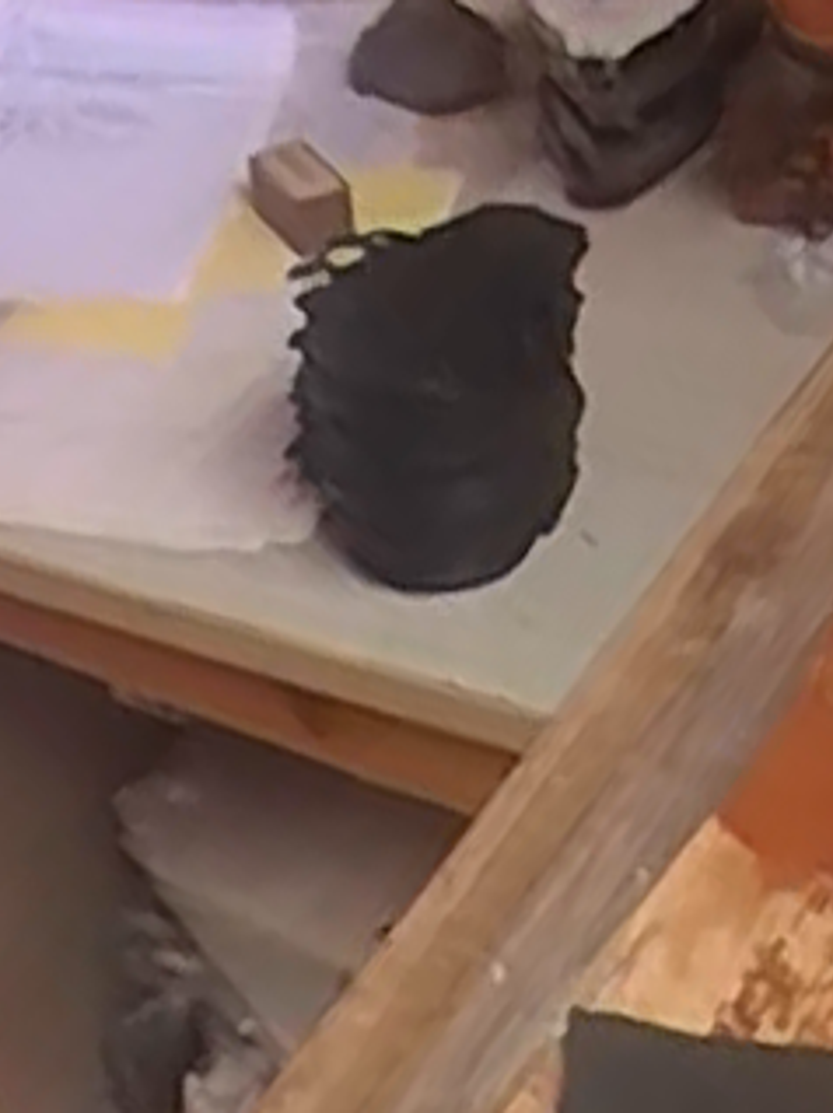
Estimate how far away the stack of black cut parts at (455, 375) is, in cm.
90.5
